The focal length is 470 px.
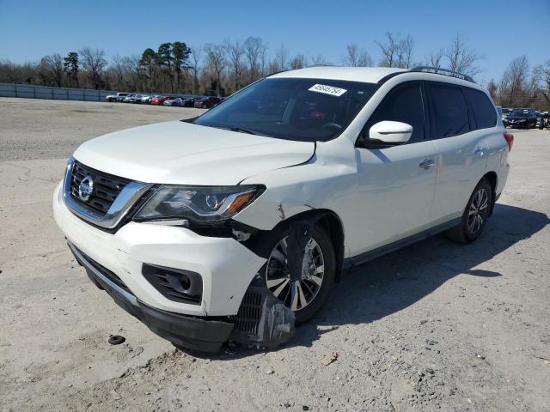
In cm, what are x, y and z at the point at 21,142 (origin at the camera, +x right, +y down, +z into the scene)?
(-696, -176, 1284)

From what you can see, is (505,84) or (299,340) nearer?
(299,340)

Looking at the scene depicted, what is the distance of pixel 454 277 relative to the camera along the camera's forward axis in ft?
15.1

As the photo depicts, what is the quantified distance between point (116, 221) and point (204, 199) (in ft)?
1.75

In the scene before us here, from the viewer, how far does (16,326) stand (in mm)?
3242

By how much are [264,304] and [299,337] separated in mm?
539

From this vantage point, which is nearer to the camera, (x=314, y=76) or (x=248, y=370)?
(x=248, y=370)

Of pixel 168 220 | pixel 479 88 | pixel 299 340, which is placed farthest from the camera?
pixel 479 88

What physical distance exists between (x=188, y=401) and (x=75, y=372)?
2.45 ft

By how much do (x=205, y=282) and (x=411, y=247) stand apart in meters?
3.43

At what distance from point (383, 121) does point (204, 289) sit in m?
2.00

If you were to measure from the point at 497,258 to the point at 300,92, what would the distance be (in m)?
2.98

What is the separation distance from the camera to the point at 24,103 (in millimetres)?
43062

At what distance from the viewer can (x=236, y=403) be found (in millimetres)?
2607

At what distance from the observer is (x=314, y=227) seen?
323 centimetres

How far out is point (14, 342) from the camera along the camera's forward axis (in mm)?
3064

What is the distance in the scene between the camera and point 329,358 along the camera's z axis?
120 inches

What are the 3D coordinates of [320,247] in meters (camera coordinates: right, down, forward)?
(0.32, 0.30, 3.36)

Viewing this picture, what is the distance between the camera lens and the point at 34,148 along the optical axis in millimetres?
11625

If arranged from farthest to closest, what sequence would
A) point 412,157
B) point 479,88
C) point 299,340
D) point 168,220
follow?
point 479,88 → point 412,157 → point 299,340 → point 168,220

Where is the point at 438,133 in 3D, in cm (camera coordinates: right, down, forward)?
(159, -71, 455)

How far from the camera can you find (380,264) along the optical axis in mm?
4820

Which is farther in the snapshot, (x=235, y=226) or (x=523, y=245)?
(x=523, y=245)
